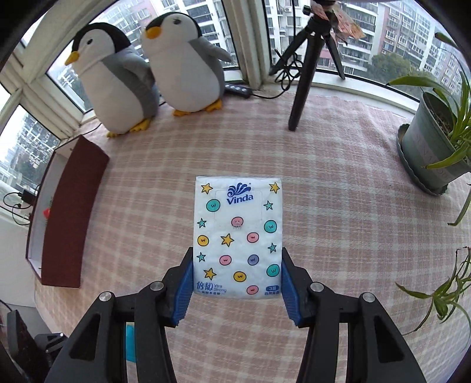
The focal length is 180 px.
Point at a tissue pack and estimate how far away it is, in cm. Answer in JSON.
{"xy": [238, 236], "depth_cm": 10.1}
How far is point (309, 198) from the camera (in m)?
0.23
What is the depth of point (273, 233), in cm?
10.1
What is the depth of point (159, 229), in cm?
25.5
